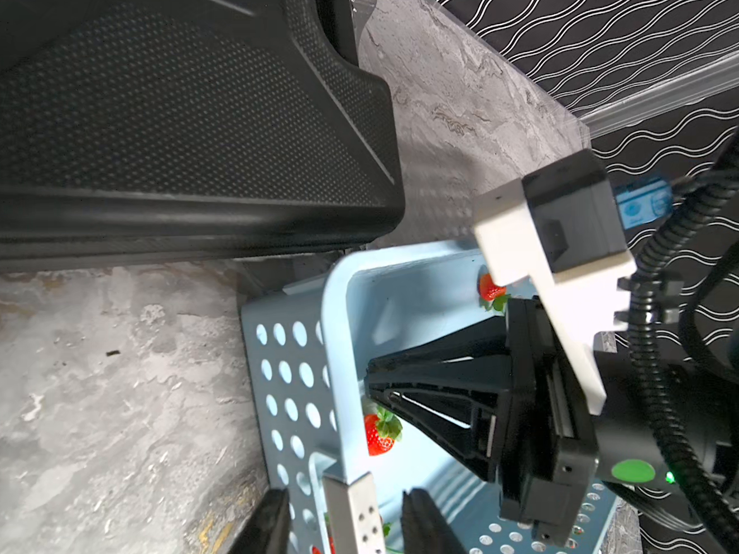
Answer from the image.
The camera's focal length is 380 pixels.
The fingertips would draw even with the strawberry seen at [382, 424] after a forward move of 4.4 inches.
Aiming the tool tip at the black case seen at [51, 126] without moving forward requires 2.8 inches to the left and 3.3 inches up.
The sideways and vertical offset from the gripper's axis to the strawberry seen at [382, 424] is 0.7 inches to the right and 3.0 inches down.
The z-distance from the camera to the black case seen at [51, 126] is 3.5 inches.
